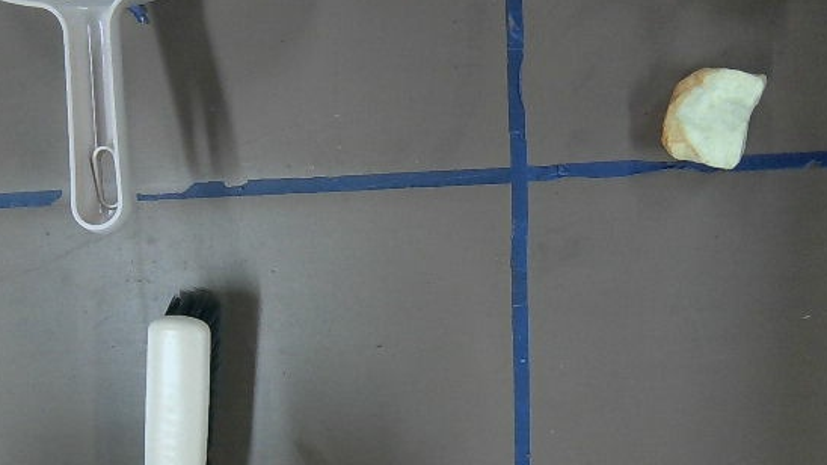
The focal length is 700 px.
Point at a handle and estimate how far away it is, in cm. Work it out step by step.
Position in the image: (92, 52)
Endpoints: (69, 121), (123, 117)
Apparent size = √((123 − 69)² + (121 − 117)²) = 54 px
True size ≈ 2.9 cm
Distance from the camera = focal length × true size ÷ apparent size = 700 × 2.9 ÷ 54 = 37.6 cm
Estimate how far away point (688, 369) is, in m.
0.452
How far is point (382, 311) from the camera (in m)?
0.463
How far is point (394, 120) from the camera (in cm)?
44.4
